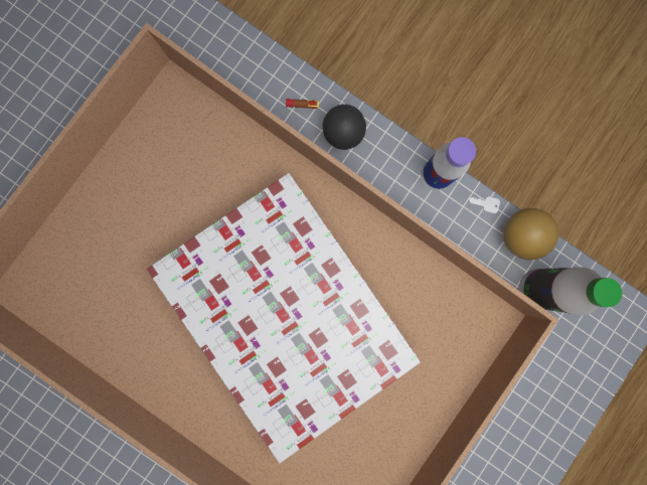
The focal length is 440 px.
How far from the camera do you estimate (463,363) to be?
1.884 feet

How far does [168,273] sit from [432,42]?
1.19 metres

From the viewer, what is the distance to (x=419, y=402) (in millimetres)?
572

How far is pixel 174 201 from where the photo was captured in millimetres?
597

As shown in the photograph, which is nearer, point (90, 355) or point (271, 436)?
point (271, 436)

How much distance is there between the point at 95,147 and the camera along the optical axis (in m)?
0.59

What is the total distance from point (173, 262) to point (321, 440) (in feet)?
0.97

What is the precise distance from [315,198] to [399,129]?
15.0 centimetres

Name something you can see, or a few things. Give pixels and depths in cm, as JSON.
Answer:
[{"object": "bottle", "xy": [448, 164], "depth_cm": 49.5}, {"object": "box", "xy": [284, 317], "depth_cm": 52.9}, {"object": "battery", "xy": [302, 104], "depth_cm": 59.7}, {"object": "key", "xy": [487, 203], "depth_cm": 59.0}]

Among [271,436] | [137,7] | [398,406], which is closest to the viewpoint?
[271,436]

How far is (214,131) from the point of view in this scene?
60.3cm

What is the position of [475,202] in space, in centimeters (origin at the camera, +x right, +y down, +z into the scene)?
(20.6, -5.4, 59.1)

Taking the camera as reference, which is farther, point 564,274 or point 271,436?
point 271,436

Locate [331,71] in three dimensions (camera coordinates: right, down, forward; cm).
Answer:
(2.7, -52.3, 137.2)

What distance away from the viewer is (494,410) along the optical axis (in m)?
0.50

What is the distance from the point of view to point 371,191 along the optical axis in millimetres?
523

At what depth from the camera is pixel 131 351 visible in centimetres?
58.3

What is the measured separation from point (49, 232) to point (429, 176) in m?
0.50
